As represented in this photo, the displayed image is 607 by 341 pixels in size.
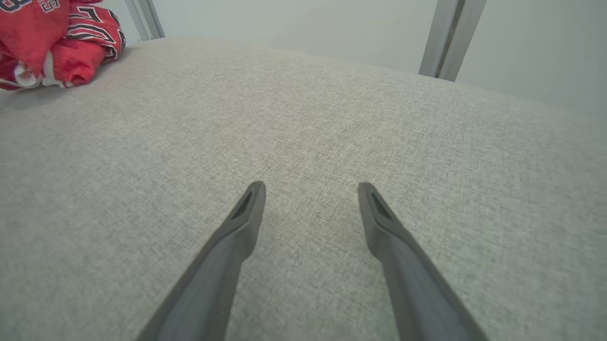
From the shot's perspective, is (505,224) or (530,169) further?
(530,169)

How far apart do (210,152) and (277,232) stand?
0.251 ft

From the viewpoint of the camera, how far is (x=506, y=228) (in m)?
0.103

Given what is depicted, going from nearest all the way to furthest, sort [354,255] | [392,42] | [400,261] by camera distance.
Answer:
1. [400,261]
2. [354,255]
3. [392,42]

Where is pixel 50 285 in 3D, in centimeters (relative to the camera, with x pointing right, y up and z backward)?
(-11.1, -5.2, -9.7)

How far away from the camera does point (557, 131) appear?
158mm

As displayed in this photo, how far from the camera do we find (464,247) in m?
0.098

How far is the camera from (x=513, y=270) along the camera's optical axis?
0.090 metres

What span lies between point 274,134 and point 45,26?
315mm

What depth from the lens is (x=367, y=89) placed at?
20.9cm

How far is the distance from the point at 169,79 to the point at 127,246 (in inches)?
7.86

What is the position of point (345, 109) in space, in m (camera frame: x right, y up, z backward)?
(0.034, 0.046, -0.183)

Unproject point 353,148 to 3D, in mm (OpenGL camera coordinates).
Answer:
(32, 13, -147)

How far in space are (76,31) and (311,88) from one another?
0.302 metres

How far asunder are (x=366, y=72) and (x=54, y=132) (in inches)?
11.31

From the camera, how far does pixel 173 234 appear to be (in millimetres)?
110

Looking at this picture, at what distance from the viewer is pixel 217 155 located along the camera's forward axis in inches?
5.87

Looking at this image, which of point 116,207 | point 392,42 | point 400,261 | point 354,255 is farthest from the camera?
point 392,42

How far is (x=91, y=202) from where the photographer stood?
128mm

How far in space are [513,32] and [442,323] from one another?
1.782ft

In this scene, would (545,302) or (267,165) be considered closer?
(545,302)

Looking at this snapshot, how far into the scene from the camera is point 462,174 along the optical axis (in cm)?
12.8
